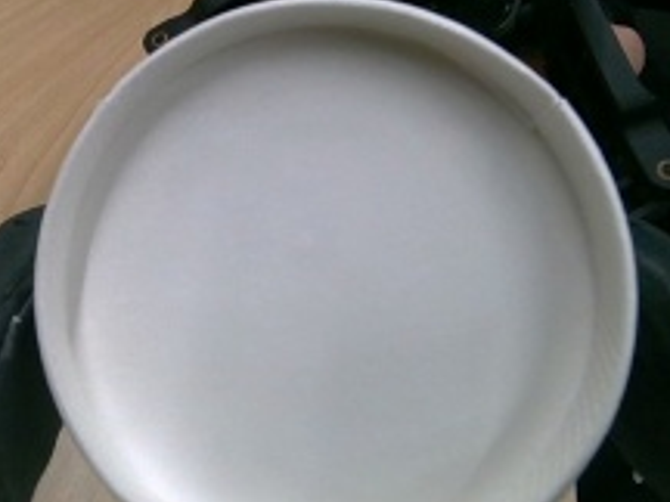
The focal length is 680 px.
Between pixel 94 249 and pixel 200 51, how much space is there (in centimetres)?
2.6

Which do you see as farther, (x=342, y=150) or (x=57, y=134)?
(x=57, y=134)

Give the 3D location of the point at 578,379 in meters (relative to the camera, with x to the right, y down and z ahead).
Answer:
(0.025, 0.013, 0.076)

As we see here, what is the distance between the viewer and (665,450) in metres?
0.084

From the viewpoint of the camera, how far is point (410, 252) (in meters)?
0.077

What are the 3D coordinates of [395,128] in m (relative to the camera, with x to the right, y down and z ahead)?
(0.007, -0.014, 0.077)

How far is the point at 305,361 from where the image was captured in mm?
77

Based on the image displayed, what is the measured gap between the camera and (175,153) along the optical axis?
0.075 m

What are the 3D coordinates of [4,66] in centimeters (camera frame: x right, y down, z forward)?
(-18.1, -10.1, 34.3)

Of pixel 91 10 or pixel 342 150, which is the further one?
pixel 91 10

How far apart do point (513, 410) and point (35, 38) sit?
376 millimetres

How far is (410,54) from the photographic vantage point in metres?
0.075

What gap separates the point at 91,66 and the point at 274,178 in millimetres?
329

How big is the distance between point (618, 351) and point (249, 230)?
41 mm

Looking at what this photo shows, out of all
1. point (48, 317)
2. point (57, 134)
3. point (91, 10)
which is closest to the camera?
point (48, 317)

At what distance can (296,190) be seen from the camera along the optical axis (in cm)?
7.6

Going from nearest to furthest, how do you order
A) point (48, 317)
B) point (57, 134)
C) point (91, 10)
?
point (48, 317), point (57, 134), point (91, 10)

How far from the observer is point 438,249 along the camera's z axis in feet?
0.255

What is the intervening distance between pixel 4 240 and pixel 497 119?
0.063 metres

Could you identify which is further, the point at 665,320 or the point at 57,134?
the point at 57,134

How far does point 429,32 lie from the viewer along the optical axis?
7.3 cm

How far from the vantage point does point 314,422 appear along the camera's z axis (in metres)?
0.077
